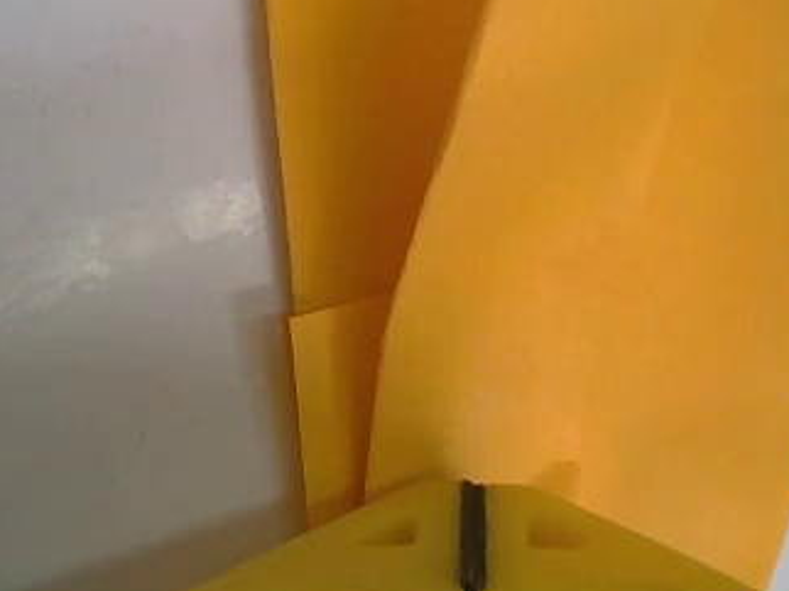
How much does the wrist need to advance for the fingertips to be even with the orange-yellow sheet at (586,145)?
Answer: Looking down the gripper's axis, the fingertips are behind the orange-yellow sheet at (586,145) by 2.4 centimeters.
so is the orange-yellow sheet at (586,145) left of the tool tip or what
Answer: no
